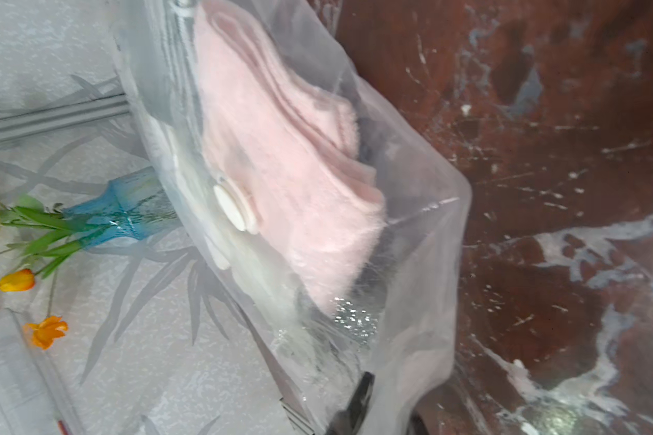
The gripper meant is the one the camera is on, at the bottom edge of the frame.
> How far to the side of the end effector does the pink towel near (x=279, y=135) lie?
Left 0.058 metres
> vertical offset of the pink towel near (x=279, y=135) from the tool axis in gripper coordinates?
Up 0.041 metres
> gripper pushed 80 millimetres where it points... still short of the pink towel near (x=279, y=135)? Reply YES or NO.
YES
